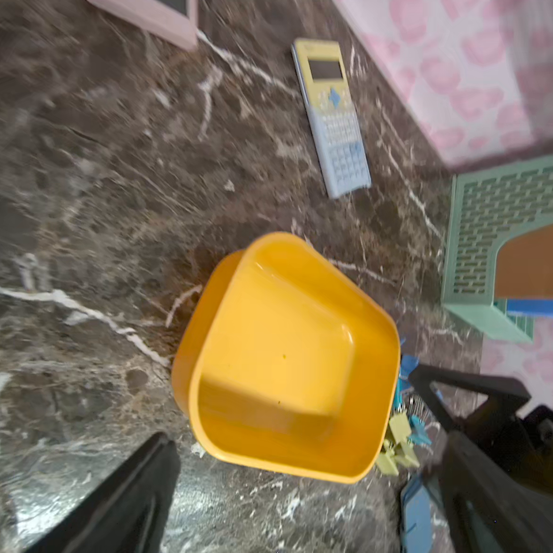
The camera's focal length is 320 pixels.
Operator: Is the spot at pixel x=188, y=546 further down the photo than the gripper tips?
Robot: Yes.
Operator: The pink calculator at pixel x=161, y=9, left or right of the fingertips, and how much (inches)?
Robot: 4.5 inches to the left.
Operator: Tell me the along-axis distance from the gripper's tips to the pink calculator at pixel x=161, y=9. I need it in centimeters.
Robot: About 24.4 centimeters.
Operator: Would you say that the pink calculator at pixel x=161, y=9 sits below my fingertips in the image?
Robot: No.
